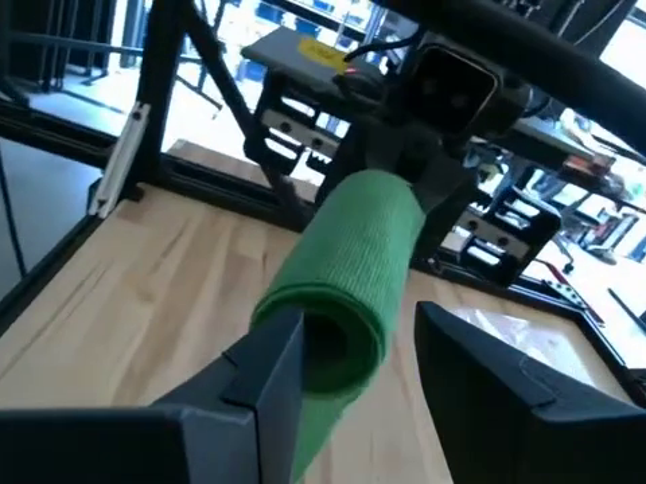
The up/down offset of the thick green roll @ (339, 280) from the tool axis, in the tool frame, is 0.9cm up.
